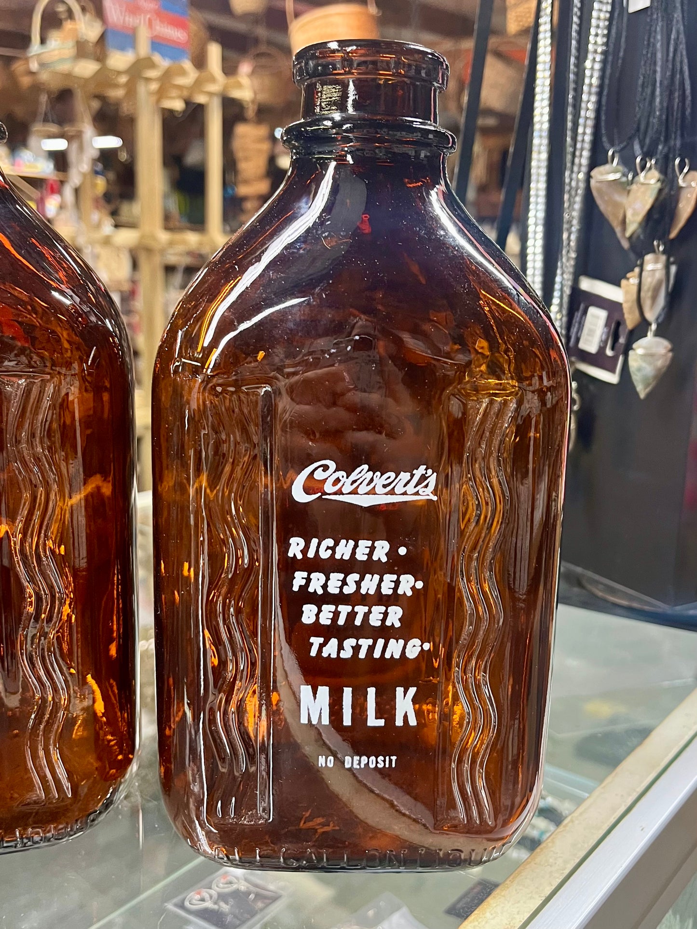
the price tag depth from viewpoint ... 559mm
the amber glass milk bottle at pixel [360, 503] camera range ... 374mm
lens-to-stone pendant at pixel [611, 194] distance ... 543mm
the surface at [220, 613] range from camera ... 386mm
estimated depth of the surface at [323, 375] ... 368mm
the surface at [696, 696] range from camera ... 499mm
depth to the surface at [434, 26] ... 639mm
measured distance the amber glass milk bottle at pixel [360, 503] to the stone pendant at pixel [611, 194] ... 240mm
